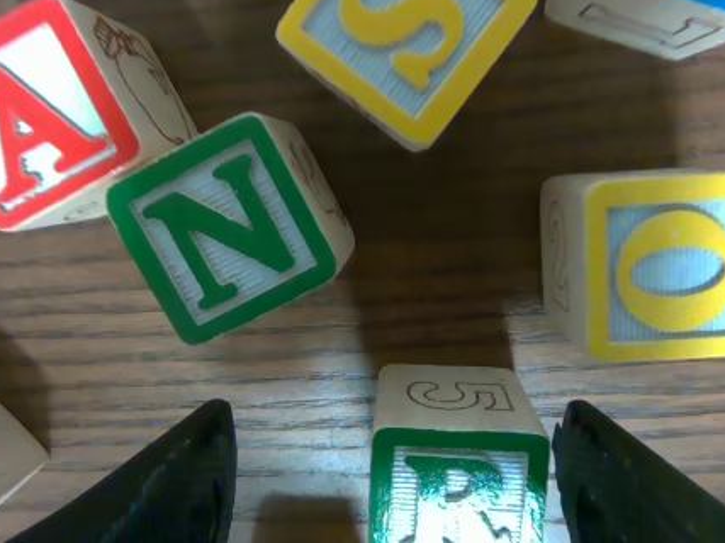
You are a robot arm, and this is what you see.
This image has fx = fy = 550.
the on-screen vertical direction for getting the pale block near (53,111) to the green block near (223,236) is down
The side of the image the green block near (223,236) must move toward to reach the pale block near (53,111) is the left.
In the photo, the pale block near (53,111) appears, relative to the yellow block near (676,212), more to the left.
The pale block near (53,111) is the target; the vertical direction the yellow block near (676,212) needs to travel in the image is up.
